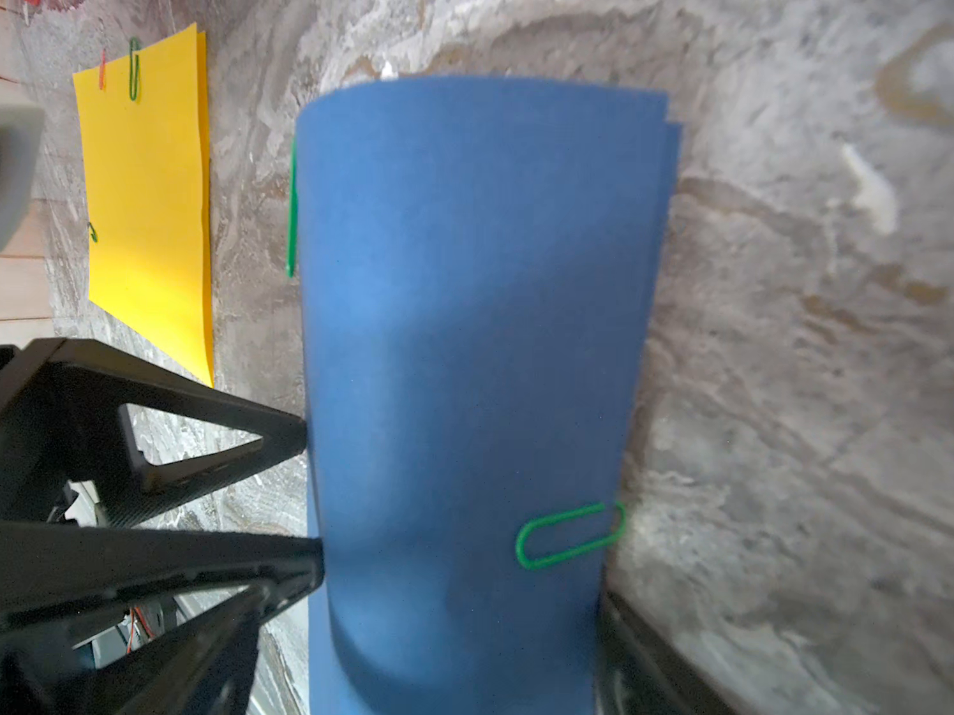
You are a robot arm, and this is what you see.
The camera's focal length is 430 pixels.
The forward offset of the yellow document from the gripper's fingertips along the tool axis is 197 mm.
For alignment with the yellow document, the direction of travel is left.
